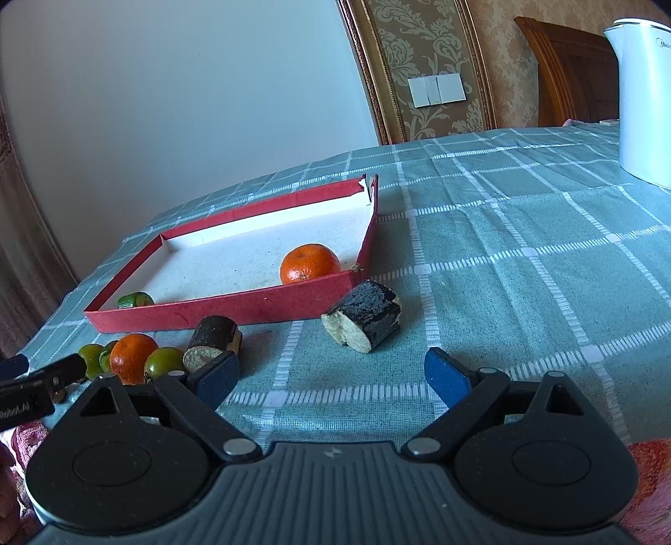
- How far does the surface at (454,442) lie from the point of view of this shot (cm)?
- 5.7 cm
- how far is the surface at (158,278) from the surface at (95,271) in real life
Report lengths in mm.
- 342 mm
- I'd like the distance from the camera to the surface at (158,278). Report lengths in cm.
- 36.6 cm
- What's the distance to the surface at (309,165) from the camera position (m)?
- 0.643 m
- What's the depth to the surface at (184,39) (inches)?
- 25.8 in
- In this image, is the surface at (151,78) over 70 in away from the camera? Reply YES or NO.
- NO
